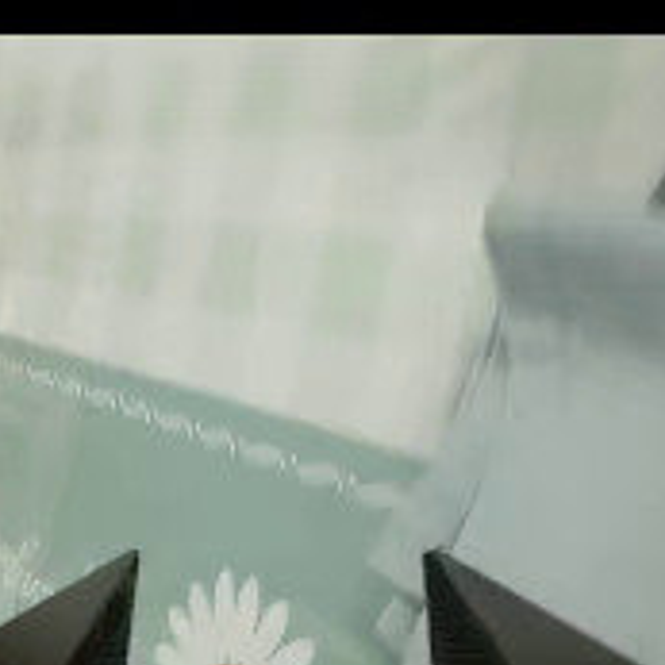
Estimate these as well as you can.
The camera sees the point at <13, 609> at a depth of 0.528 m.
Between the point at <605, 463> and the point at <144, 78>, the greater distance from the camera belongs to the point at <144, 78>.
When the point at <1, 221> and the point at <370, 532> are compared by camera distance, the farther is the point at <1, 221>.
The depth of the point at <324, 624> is 0.353 m.
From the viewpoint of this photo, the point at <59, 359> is 0.529 m away.
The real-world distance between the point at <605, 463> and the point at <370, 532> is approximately 0.099 m.
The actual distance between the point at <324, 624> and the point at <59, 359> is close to 0.262 m.
